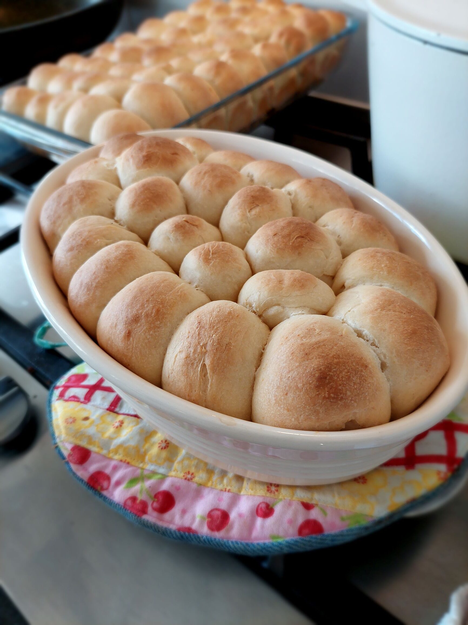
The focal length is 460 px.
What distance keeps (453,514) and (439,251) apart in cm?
23

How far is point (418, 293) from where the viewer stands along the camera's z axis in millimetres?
369

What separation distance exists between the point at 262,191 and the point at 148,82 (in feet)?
1.36

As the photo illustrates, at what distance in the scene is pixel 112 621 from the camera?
38 cm

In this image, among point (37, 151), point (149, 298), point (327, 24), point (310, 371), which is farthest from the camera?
point (327, 24)

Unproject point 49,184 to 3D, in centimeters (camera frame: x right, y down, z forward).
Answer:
(-21, -14, 51)

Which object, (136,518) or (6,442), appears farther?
(6,442)

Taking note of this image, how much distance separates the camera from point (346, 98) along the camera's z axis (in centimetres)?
99

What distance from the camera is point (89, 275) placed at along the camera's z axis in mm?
389

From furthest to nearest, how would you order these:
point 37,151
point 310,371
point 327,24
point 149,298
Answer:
1. point 327,24
2. point 37,151
3. point 149,298
4. point 310,371

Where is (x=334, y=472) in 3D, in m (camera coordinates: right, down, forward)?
(0.07, 0.12, 0.34)

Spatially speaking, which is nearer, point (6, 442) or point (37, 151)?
point (6, 442)

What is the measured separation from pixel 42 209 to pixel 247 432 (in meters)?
0.33

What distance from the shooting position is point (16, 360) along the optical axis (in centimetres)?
54

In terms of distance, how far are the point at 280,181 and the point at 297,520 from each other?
1.05ft

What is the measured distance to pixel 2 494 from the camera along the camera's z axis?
0.46m

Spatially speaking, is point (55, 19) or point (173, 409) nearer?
point (173, 409)

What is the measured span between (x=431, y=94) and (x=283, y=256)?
194 millimetres

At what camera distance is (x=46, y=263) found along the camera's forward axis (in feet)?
1.44

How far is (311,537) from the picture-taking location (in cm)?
35

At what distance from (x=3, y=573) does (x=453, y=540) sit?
0.39 meters

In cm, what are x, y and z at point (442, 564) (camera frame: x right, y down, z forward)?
(17, 21, 38)

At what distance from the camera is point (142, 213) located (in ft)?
1.42
